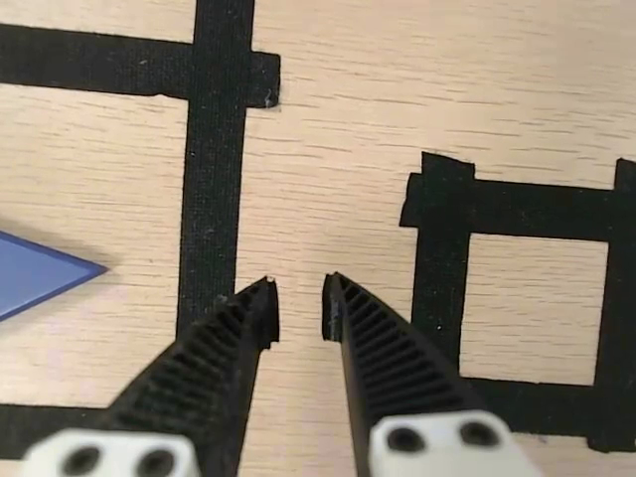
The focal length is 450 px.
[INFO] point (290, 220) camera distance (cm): 15.4
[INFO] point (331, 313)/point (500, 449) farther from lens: point (331, 313)
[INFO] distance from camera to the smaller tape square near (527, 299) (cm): 16.0
